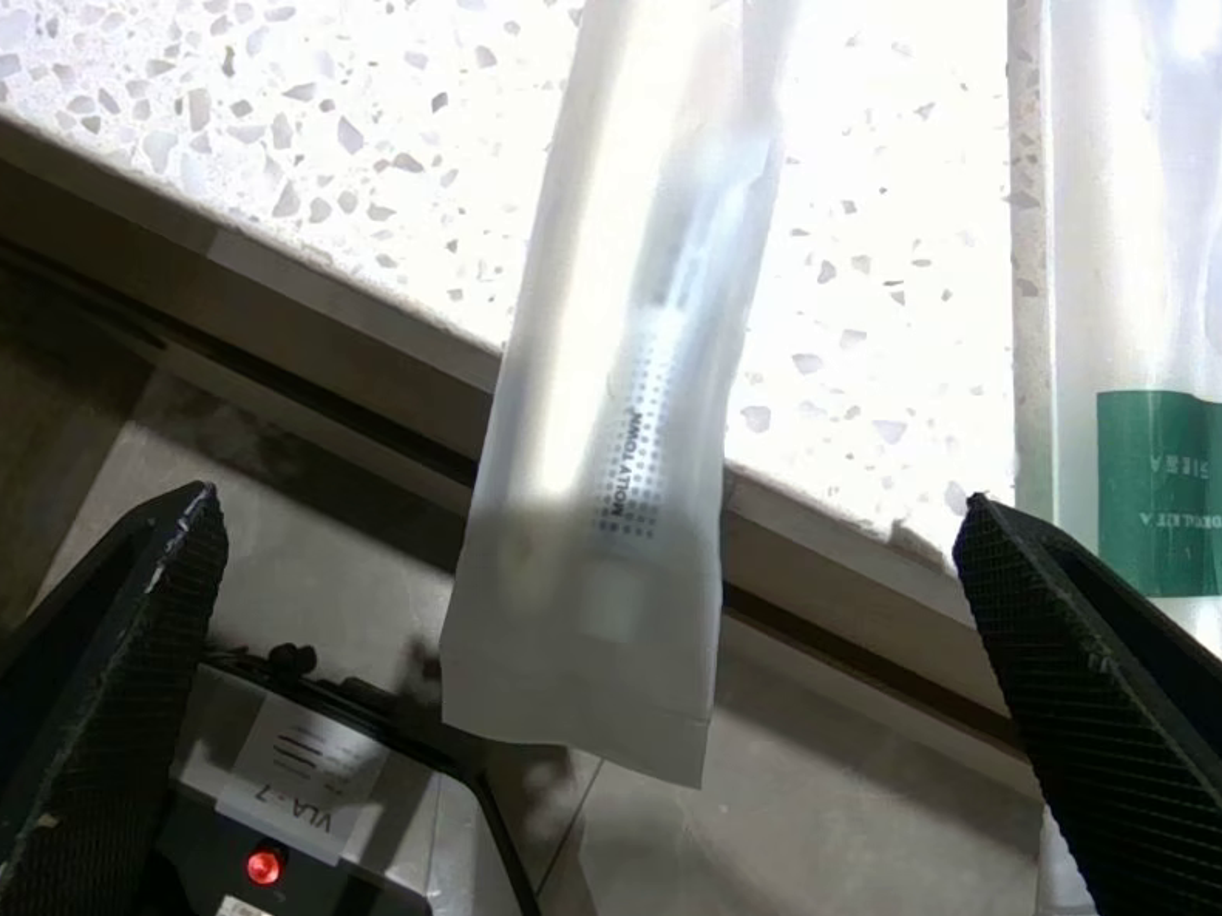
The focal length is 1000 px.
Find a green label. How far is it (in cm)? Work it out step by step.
Pixel: (1170, 458)
Endpoints: (1171, 392), (1173, 596)
Size in the image = sqrt((1173 - 1171)**2 + (596 - 392)**2) = 204 px
True size ~ 2.9 cm
Distance = focal length * true size / size in the image = 1000 * 2.9 / 204 = 14.2 cm
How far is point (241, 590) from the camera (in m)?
1.008
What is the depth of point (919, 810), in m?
1.008
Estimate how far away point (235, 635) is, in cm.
100.5
